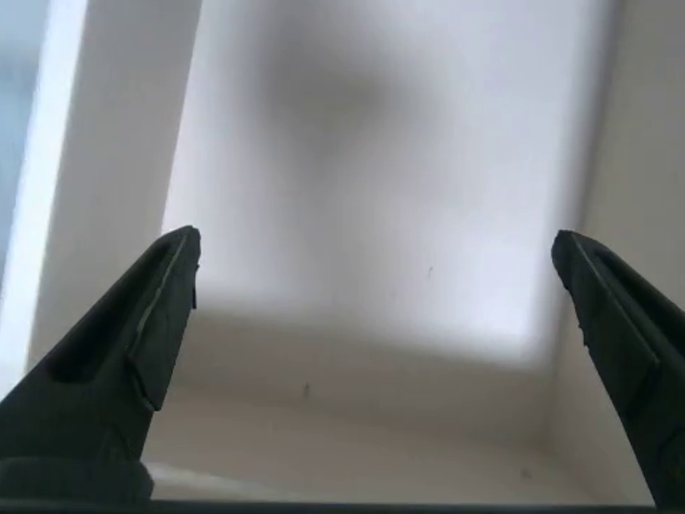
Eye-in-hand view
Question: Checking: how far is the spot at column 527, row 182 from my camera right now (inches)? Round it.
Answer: Roughly 14 in

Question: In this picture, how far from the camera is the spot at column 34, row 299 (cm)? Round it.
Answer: Roughly 23 cm

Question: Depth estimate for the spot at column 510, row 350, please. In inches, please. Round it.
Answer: Roughly 14 in

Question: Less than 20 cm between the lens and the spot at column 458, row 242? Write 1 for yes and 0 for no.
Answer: 0

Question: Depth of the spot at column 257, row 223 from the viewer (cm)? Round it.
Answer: Roughly 37 cm

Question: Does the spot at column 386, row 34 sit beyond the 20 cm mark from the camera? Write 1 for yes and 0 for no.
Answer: 1

